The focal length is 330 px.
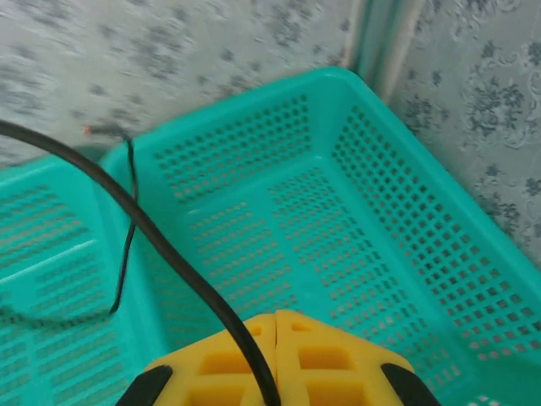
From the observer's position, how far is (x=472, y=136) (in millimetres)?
261

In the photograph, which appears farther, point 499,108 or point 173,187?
point 173,187

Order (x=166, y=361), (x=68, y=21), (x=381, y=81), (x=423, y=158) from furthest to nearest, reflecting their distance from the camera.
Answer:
(x=381, y=81) → (x=423, y=158) → (x=68, y=21) → (x=166, y=361)

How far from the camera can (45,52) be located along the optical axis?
240mm

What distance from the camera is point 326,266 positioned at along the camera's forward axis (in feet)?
1.123

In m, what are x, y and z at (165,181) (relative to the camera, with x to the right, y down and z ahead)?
(-0.108, -0.022, 0.334)

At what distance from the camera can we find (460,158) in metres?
0.279

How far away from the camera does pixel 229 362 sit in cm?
7.3

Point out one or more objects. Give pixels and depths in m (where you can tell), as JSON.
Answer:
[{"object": "black cable", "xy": [170, 257]}, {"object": "wall", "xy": [170, 51], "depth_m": 0.272}]

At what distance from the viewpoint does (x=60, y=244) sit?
0.350m

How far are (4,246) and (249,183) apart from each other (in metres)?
0.258

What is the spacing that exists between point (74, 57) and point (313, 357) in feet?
0.920

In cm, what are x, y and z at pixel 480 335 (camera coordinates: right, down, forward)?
(17.6, 11.1, 27.5)

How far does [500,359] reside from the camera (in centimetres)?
26.2

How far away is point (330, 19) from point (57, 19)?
0.716 feet

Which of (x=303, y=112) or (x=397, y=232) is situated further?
(x=303, y=112)

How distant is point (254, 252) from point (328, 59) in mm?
213

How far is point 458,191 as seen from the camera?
26.1 cm
